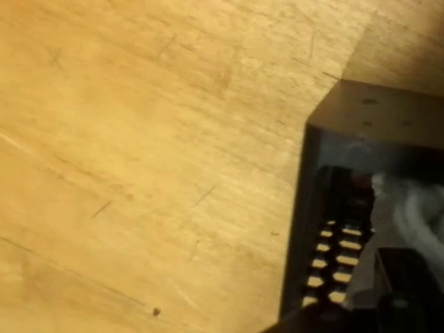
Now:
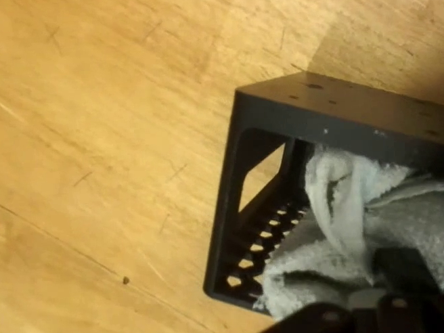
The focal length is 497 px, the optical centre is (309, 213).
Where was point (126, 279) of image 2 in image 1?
[156, 311]
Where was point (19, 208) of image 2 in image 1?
[35, 245]
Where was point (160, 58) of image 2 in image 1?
[177, 75]
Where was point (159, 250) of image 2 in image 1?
[189, 278]
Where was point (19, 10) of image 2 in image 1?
[16, 34]
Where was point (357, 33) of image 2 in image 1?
[395, 34]
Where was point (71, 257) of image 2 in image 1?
[95, 292]
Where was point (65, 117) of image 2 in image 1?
[77, 146]
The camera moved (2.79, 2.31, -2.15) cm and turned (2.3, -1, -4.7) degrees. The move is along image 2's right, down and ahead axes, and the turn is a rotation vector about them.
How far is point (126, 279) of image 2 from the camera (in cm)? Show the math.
Same point in image 1: (156, 311)
Lens distortion: small
Without the rotation = (156, 311) rotated by (-2.3, 1, 4.7) degrees = (156, 319)
Shift in y = 319 - 279 = 40 px
Pixels from centre = 319 - 213 = 106 px
Depth = (focal length × move down - pixels from centre × move ahead) / shift = (497 × 2.31 - 106 × (-2.15)) / 40 = (1148.07 - (-227.9)) / 40 = 1375.97 / 40 = 34.4 cm
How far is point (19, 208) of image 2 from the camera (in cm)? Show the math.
Same point in image 1: (35, 245)
Lens distortion: small
Without the rotation = (35, 245) rotated by (-2.3, 1, 4.7) degrees = (43, 243)
Shift in y = 243 - 208 = 35 px
Pixels from centre = 243 - 213 = 30 px
Depth = (focal length × move down - pixels from centre × move ahead) / shift = (497 × 2.31 - 30 × (-2.15)) / 35 = (1148.07 - (-64.5)) / 35 = 1212.57 / 35 = 34.6 cm
